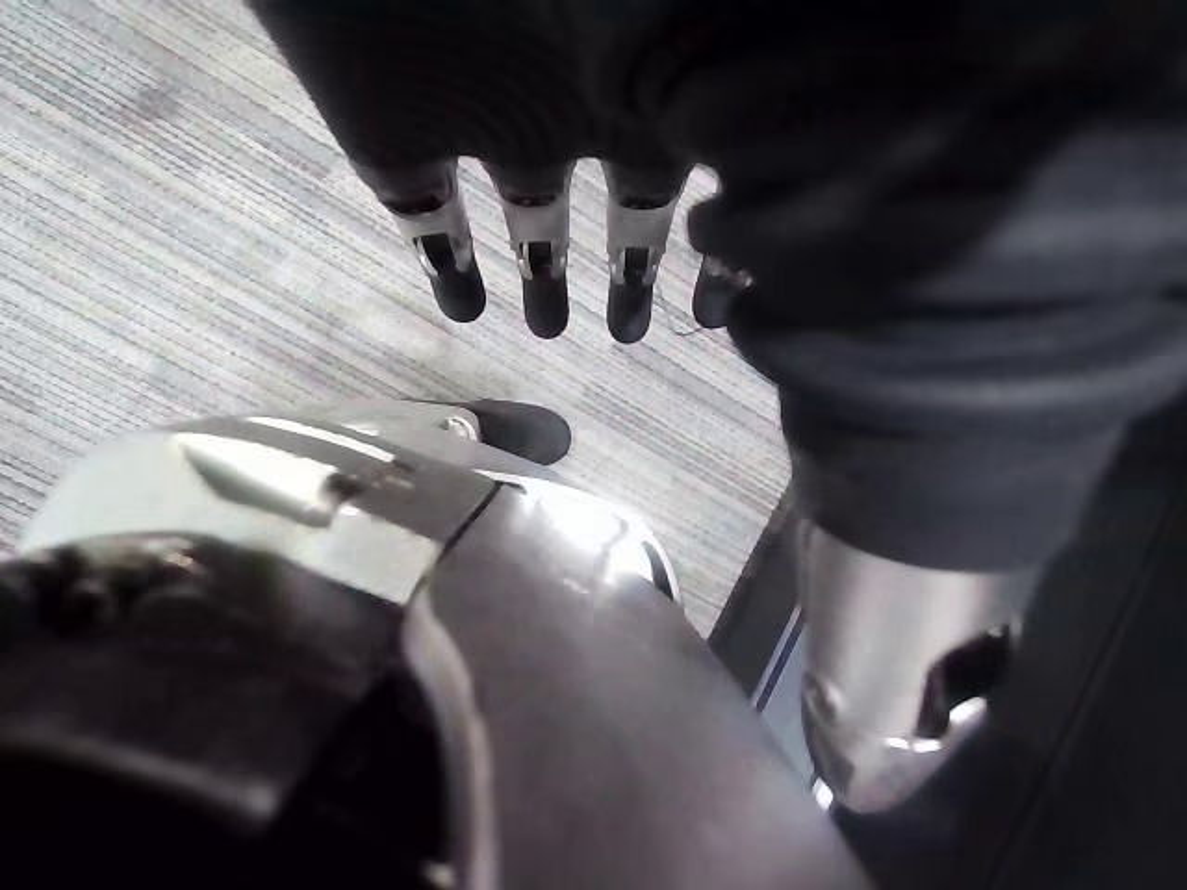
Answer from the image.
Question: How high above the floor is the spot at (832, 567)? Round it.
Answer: 19 inches

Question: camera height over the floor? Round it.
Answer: 22 inches

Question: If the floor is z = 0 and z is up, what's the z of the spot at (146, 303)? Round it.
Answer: 0 inches

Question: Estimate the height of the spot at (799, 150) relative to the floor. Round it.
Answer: 20 inches

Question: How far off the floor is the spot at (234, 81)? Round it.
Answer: 0 inches

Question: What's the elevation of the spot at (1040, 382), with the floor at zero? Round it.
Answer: 20 inches

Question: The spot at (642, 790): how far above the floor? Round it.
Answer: 19 inches

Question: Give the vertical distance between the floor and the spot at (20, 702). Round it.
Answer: 19 inches

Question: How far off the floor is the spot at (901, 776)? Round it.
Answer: 19 inches

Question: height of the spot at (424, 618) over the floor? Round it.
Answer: 18 inches

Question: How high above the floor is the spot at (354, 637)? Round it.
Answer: 19 inches

